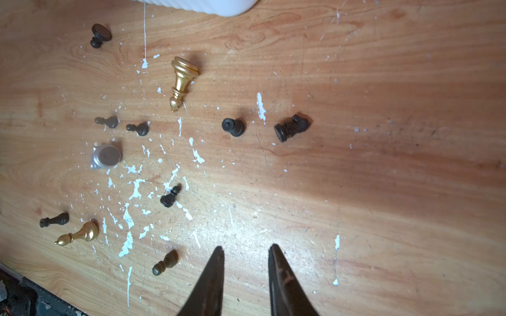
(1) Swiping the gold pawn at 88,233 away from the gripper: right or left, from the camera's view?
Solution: Left.
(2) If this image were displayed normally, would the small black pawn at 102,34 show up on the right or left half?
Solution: Left.
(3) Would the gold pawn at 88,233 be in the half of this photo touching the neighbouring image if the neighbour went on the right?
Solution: No.
